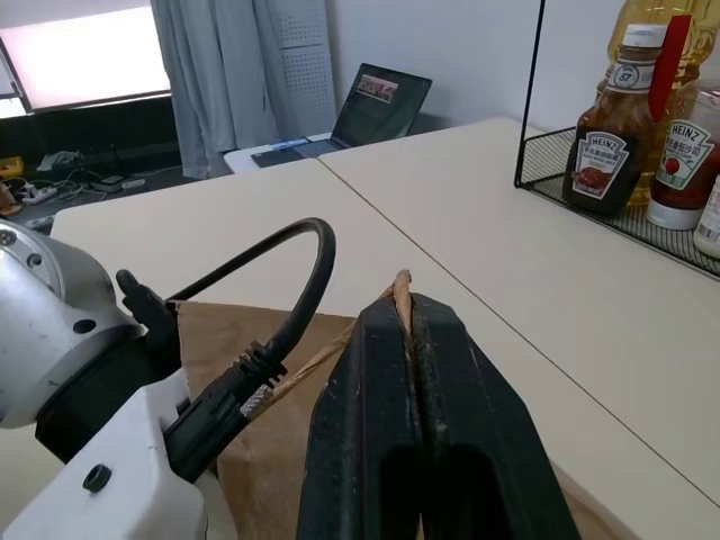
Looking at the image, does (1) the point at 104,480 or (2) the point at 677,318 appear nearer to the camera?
(1) the point at 104,480

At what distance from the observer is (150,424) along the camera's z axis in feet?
0.361

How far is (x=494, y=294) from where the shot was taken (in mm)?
401

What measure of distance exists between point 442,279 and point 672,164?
10.62 inches

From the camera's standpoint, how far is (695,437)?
271mm

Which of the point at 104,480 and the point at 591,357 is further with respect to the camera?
the point at 591,357

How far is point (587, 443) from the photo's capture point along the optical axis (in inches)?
10.66

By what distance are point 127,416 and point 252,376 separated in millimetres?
34

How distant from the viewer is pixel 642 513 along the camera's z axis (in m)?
0.235

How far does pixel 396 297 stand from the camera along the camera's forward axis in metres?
0.094

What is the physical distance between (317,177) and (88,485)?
59.3cm

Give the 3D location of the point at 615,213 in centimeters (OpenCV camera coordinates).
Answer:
(29.0, -6.5, 49.7)

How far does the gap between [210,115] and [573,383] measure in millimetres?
1393

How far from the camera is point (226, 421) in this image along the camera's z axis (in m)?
0.114

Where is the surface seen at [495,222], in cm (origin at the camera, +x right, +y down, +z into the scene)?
(15.9, -5.6, 51.2)

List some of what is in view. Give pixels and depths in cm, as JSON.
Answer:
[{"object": "laptop", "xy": [383, 101], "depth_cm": 109.4}]

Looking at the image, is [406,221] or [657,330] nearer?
[657,330]

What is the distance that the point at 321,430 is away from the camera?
0.063 meters
